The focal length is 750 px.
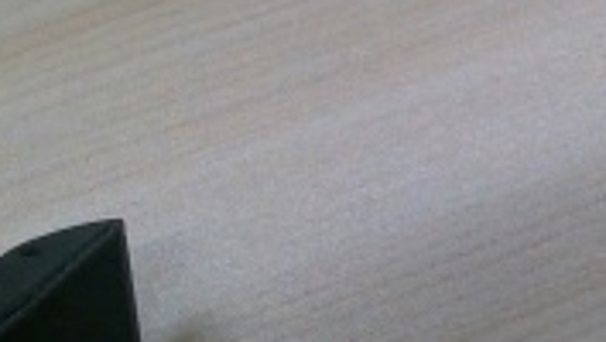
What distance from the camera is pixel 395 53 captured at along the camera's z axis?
120mm

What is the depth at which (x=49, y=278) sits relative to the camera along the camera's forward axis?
0.247 ft

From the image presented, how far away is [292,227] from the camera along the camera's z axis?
108mm

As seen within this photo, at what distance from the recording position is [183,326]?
0.10 metres

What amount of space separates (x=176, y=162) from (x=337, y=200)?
0.03 metres

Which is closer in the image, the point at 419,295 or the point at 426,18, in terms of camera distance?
the point at 419,295

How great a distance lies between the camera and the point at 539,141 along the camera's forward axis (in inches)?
4.27

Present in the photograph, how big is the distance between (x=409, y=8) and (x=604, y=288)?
2.23 inches

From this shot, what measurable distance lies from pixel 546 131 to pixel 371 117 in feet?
0.09

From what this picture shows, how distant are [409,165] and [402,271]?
0.02 m

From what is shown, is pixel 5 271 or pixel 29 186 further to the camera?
pixel 29 186

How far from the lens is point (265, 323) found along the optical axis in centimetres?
10.2

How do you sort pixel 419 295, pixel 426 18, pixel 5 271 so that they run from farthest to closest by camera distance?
pixel 426 18, pixel 419 295, pixel 5 271

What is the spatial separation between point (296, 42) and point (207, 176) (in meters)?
0.03

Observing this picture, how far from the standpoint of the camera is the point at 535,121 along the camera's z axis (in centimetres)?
11.0

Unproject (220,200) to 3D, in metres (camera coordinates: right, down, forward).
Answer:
(-0.011, 0.004, 0.112)

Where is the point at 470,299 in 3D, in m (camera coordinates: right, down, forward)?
(0.023, 0.017, 0.098)

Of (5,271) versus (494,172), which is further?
(494,172)

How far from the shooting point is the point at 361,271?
103 millimetres

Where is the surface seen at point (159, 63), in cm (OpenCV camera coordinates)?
(-2.2, -1.7, 12.6)

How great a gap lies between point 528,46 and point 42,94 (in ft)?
0.26

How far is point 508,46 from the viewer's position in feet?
0.39

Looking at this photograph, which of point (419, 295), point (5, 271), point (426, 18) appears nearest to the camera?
point (5, 271)
